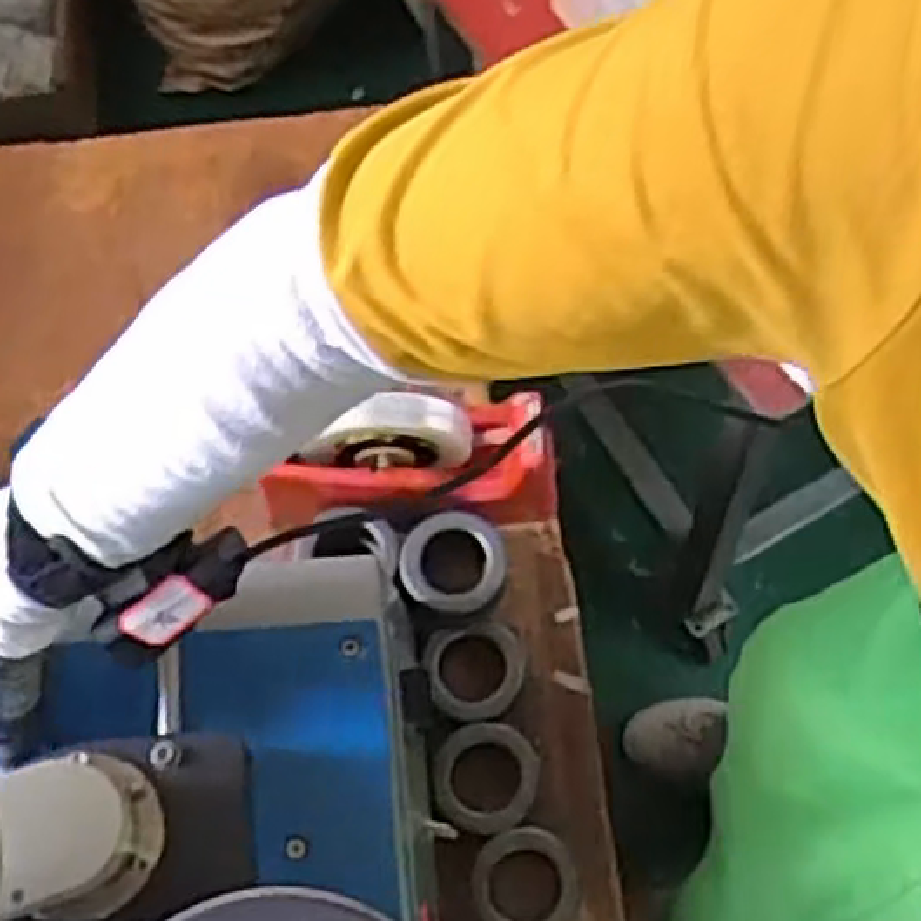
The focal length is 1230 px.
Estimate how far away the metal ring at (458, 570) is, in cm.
81.3
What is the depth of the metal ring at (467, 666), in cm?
81.5
